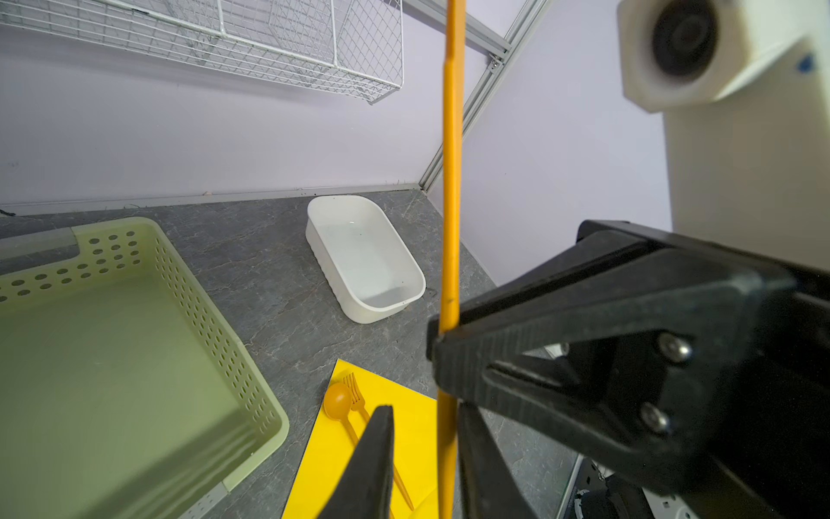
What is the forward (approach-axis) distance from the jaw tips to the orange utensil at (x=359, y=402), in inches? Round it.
9
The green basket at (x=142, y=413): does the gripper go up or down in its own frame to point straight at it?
down
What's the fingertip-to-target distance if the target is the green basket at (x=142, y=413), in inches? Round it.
15
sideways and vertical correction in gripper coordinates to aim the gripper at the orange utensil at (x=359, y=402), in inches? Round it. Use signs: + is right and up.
-3, -11
